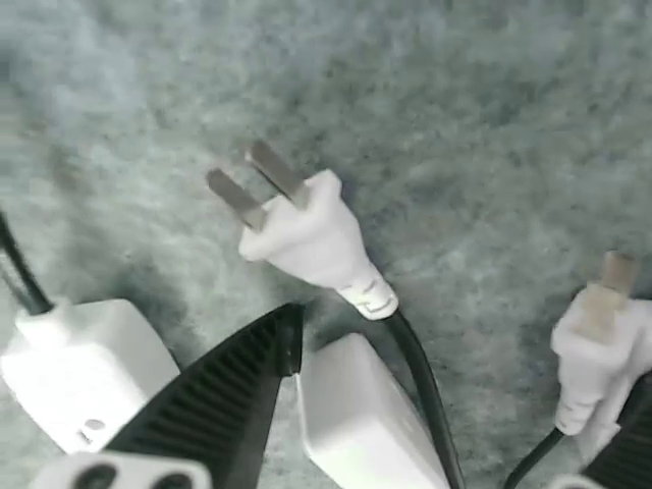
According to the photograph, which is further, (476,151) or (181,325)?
(181,325)

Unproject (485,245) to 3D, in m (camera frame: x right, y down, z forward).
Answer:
(0.036, 0.000, 0.110)

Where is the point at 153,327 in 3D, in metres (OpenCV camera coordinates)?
(-0.050, 0.023, 0.127)

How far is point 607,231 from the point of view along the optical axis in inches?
4.23

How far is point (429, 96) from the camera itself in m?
0.092

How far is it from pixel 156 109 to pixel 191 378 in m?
0.056

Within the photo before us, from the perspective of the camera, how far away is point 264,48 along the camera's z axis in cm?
8.9

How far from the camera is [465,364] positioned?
0.131 meters

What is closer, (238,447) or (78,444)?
(238,447)

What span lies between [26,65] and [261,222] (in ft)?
0.183

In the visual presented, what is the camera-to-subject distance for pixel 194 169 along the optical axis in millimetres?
102

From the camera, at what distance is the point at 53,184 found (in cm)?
10.5

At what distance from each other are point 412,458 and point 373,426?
0.048ft

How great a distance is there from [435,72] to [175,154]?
0.057m

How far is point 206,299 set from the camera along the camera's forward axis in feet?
0.398

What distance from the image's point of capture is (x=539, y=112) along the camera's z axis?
0.094 metres

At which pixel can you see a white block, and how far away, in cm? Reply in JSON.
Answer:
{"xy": [357, 423], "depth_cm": 9.9}
